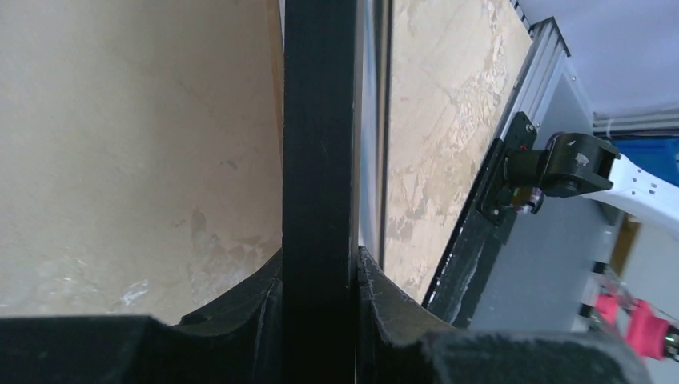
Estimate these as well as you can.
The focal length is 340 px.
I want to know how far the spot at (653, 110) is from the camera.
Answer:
70.6 cm
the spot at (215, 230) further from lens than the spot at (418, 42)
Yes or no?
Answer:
No
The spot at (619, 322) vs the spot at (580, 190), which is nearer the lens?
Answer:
The spot at (580, 190)
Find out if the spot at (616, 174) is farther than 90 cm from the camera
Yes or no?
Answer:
No
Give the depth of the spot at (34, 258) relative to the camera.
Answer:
25.5 cm
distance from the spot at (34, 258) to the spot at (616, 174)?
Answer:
64.9 cm
